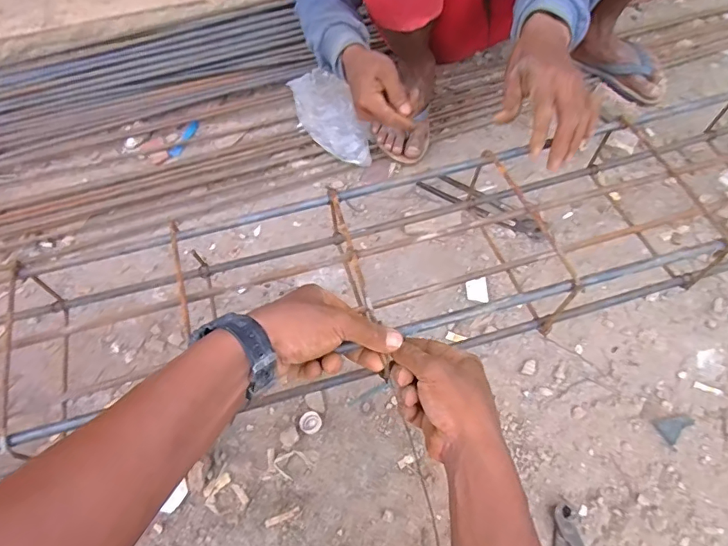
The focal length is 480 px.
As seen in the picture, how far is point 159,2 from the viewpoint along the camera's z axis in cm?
108.4

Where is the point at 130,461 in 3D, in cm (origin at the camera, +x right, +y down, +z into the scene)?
(-13.7, 11.1, 28.2)

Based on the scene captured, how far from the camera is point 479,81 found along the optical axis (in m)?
0.98

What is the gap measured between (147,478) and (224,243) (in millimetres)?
590

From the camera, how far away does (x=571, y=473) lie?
0.62 metres

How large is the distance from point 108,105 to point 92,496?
0.93 m

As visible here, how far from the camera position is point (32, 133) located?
94.2 cm

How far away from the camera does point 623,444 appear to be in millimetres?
636

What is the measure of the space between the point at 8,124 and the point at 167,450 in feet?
3.11

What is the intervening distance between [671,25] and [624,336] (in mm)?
763

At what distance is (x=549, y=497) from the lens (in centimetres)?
60.9

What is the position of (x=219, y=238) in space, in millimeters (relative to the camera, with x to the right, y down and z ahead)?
(-251, -60, 837)

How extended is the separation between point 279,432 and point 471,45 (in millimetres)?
716

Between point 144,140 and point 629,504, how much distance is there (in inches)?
39.63

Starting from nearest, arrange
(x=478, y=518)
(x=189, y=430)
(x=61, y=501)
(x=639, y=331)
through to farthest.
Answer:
(x=61, y=501) → (x=189, y=430) → (x=478, y=518) → (x=639, y=331)

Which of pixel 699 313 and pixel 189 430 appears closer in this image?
pixel 189 430

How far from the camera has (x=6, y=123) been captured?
941mm

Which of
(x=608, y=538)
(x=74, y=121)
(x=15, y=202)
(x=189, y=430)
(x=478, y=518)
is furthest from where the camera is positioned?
(x=74, y=121)

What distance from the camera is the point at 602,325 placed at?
72.4cm

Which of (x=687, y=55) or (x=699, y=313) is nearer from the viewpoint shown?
(x=699, y=313)

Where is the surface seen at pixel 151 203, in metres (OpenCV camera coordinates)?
(-0.387, -0.126, 0.878)

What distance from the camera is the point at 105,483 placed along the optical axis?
272mm

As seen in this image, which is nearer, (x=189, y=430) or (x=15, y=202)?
(x=189, y=430)
